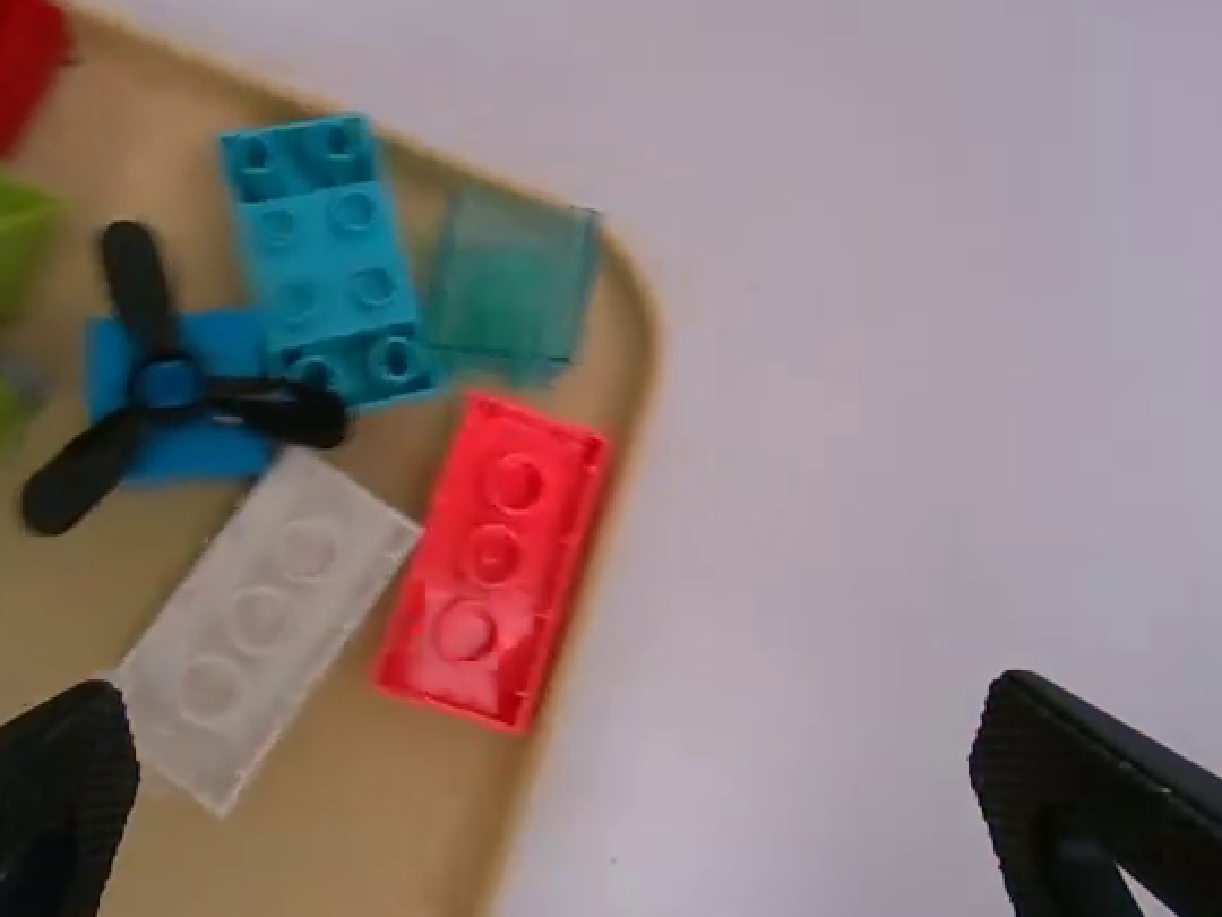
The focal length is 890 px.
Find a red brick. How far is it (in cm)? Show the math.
Location: (494, 555)
Edges: (448, 712), (542, 414)
Size in pixels = sqrt((542 - 448)^2 + (712 - 414)^2) = 312 px
True size ≈ 6.4 cm
Depth = focal length * true size / size in pixels = 890 * 6.4 / 312 = 18.3 cm
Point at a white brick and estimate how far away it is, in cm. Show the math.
Location: (268, 628)
Edges: (150, 771), (354, 482)
Size in pixels = sqrt((354 - 150)^2 + (771 - 482)^2) = 354 px
True size ≈ 6.5 cm
Depth = focal length * true size / size in pixels = 890 * 6.5 / 354 = 16.3 cm
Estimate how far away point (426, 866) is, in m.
0.18
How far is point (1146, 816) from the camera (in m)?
0.07
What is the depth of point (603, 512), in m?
0.20
